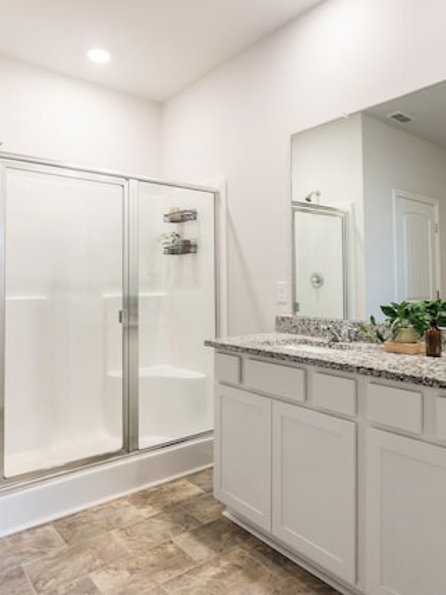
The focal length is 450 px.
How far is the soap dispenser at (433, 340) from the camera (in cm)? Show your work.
Endpoints: (433, 319), (433, 357)
Real span ≈ 15.2 cm
Span in the image = 357 − 319 = 38 px
Distance = focal length × real span ÷ span in the image = 450 × 15.2 ÷ 38 = 180.0 cm
